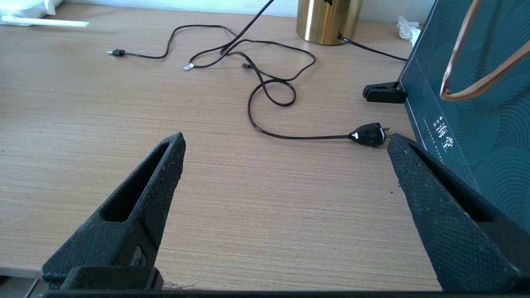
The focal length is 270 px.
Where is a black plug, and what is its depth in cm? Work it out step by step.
Location: (369, 135)
Edge pixels: (364, 145), (372, 123)
Span in pixels = sqrt((372 - 364)^2 + (145 - 123)^2) = 23 px
True span: about 3.1 cm
Distance from the camera = focal length * true span / span in pixels = 270 * 3.1 / 23 = 36.4 cm
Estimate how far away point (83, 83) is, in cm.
42.3
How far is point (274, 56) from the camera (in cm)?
47.6
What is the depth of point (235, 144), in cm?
34.3
